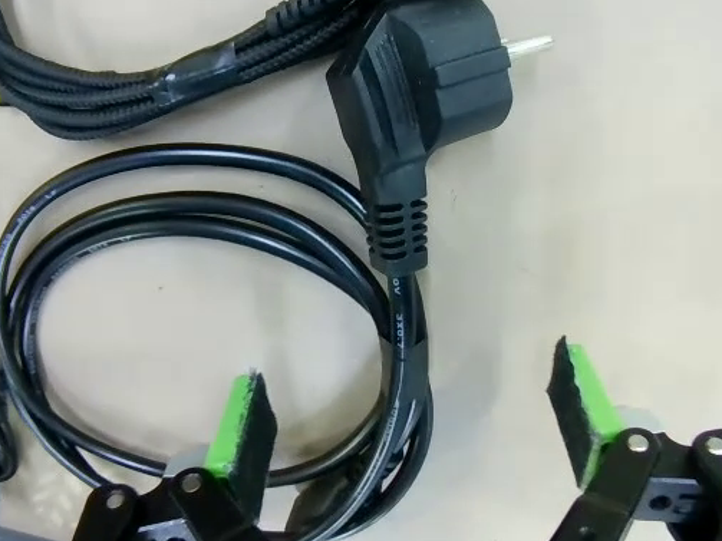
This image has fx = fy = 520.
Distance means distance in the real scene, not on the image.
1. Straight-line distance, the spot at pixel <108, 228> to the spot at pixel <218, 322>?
Approximately 1.9 inches.
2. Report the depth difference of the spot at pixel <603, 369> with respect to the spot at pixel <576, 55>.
Approximately 1.6 inches.
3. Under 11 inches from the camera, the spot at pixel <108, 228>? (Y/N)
Y.
